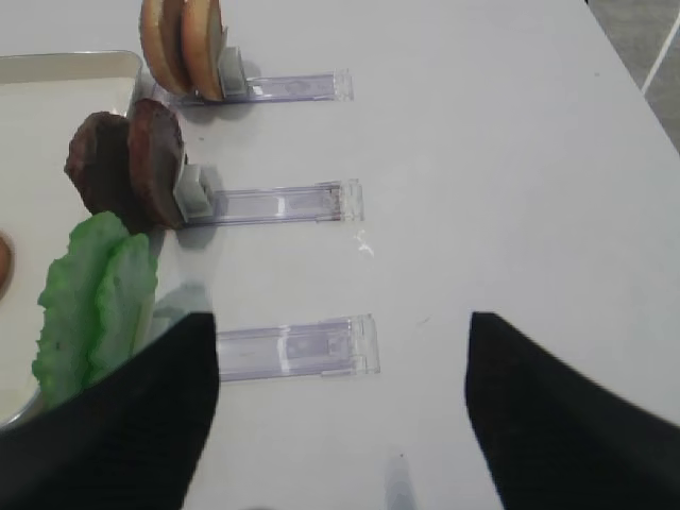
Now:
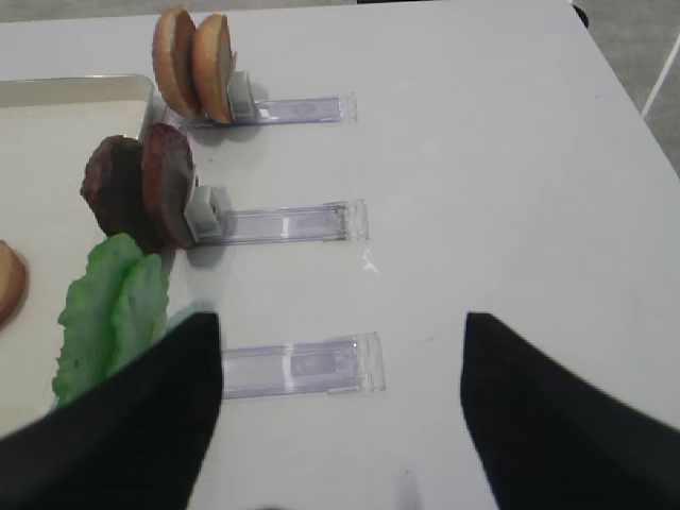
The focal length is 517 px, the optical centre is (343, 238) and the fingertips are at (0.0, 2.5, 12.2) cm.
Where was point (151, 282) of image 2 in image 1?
[138, 262]
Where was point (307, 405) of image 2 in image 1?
[301, 388]
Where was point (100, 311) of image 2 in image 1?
[83, 292]
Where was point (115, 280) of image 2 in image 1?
[99, 260]
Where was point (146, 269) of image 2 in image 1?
[132, 249]
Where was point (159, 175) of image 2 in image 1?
[147, 152]
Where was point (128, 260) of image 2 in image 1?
[113, 240]
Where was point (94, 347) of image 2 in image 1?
[76, 329]
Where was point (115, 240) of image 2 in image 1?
[99, 219]
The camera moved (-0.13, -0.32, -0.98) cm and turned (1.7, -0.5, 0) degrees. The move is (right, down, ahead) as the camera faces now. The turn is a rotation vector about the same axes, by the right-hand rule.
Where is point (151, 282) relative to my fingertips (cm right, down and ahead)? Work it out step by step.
Match in image 1: (138, 262)
Lens distortion: small
Without the rotation = (138, 262) rotated by (-1.7, 0.5, 0) degrees = (143, 277)
Disparity in x = 143 - 151 = -8 px, too small to triangulate
Estimated depth ≈ 31.1 cm
Right of the camera = (x - centre x) · depth / focal length = (151 - 343) · 31.1 / 517 = -11.5 cm
Down from the camera = (y - centre y) · depth / focal length = (282 - 238) · 31.1 / 517 = 2.6 cm
Offset = (right, down, depth) - fingertips = (-11.5, 2.6, 31.1) - (0.0, 2.5, 12.2) = (-11.5, 0.1, 18.9) cm
Between the fingers? no
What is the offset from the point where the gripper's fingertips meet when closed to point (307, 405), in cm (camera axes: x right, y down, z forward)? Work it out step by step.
Match in image 1: (301, 388)
Lens distortion: small
Without the rotation = (301, 388) rotated by (-1.7, 0.5, 0) degrees = (305, 405)
Disparity in x = 305 - 307 = -2 px, too small to triangulate
Estimated depth ≈ 33.6 cm
Right of the camera = (x - centre x) · depth / focal length = (307 - 343) · 33.6 / 517 = -2.3 cm
Down from the camera = (y - centre y) · depth / focal length = (405 - 238) · 33.6 / 517 = 10.9 cm
Offset = (right, down, depth) - fingertips = (-2.3, 10.9, 33.6) - (0.0, 2.5, 12.2) = (-2.3, 8.4, 21.4) cm
Between the fingers? no
